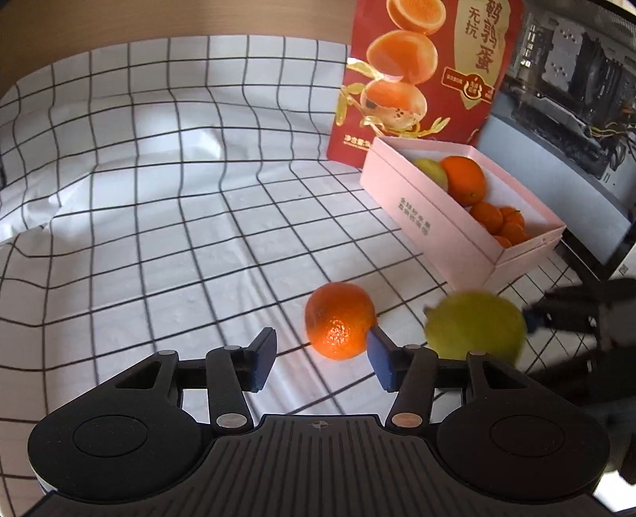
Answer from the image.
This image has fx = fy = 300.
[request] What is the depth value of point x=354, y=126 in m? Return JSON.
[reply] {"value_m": 0.355}
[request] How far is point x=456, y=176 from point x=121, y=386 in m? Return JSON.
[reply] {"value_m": 0.370}
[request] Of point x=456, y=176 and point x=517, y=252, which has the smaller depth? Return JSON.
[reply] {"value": "point x=517, y=252"}
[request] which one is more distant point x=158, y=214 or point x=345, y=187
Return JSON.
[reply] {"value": "point x=345, y=187"}
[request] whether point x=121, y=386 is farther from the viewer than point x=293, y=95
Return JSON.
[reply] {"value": false}
